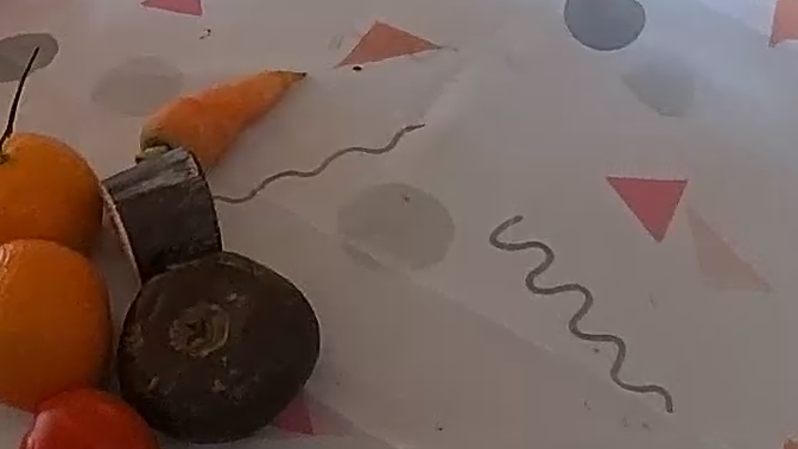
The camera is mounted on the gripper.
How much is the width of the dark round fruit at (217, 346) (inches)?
1.7 in

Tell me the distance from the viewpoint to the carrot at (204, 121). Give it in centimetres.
20.3 cm

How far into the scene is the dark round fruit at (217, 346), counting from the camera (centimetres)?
15.4 cm

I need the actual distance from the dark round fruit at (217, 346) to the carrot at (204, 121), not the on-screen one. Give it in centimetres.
8.1 cm

